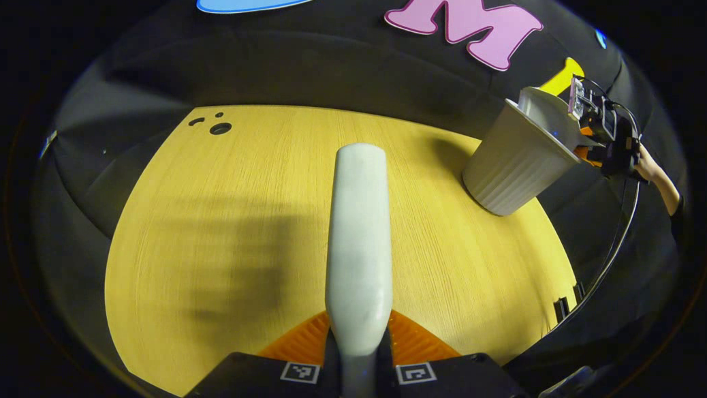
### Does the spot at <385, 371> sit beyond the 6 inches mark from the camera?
nope

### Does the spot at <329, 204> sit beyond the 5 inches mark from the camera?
yep

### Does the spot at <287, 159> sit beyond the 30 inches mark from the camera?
nope

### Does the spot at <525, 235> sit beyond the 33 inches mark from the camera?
nope

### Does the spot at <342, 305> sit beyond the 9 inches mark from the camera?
nope

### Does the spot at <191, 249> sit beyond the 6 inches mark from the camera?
yep

